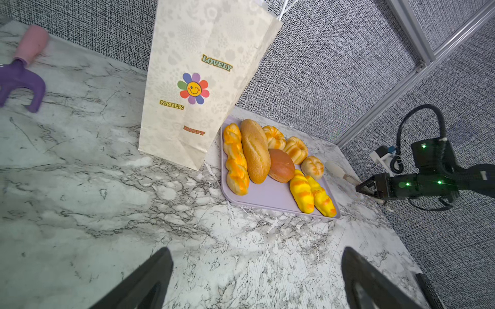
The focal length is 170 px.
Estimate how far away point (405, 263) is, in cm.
56.7
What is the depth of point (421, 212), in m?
0.672
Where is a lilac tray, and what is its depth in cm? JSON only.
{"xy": [270, 195], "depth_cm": 41.8}
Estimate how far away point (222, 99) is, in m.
0.251
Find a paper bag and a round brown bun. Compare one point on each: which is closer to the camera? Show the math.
Paper bag: pixel (214, 37), depth: about 20.1 cm
Round brown bun: pixel (282, 169), depth: about 44.6 cm
Depths: 20.1 < 44.6
Answer: paper bag
